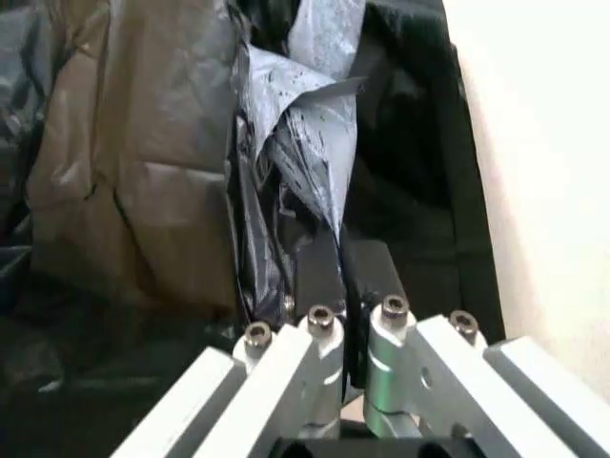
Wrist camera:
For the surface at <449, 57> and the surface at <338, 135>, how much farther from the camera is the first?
10.9 centimeters

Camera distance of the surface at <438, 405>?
7.2 centimeters

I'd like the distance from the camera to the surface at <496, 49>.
26.0 centimeters

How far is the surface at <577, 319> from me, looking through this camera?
31.4 centimeters

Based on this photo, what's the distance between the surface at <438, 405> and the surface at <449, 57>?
23.2 centimeters

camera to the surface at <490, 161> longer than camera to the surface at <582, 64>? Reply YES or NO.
YES

